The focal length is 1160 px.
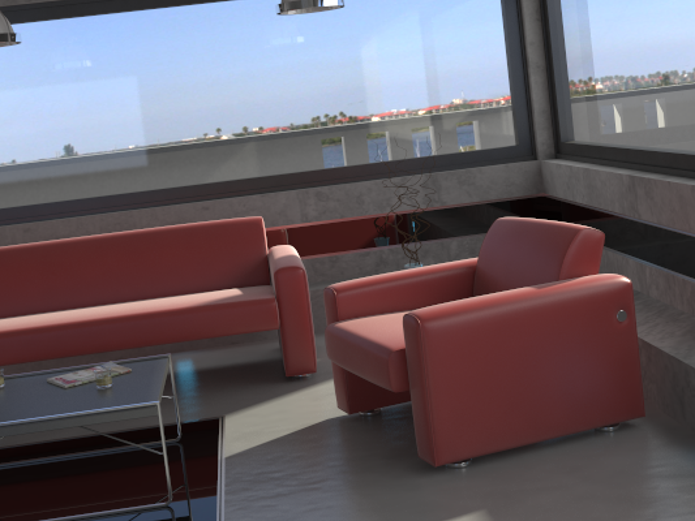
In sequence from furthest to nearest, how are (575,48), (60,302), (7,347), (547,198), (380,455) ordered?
(547,198)
(575,48)
(60,302)
(7,347)
(380,455)

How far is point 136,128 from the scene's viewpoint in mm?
8078

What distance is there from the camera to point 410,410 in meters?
5.77

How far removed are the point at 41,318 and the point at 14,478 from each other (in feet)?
4.61

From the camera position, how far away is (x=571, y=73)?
25.7 ft

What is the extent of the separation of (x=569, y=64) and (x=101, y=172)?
3.34 meters

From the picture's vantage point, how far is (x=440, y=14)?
819 centimetres

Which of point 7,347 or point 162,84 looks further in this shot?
point 162,84

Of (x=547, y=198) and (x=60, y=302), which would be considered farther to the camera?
(x=547, y=198)

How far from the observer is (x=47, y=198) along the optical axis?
808cm

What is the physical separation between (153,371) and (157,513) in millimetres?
824

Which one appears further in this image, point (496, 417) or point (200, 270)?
point (200, 270)

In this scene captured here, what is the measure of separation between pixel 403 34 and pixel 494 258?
3.02m

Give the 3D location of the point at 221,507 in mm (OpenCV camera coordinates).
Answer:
(-518, 1007, 4794)

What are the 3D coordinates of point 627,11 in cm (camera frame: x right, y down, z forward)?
(162, -144, 660)

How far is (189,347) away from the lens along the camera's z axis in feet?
25.7

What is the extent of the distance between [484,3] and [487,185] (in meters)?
1.31

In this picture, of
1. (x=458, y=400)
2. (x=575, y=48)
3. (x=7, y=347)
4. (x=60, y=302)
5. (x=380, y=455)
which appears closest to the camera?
(x=458, y=400)

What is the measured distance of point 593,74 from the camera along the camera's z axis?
737 centimetres

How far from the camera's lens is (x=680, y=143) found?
6.12 meters

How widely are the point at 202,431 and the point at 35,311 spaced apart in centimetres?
184

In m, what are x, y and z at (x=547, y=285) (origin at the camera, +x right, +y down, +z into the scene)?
(0.85, 0.11, 4.95)

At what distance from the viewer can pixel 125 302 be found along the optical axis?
274 inches
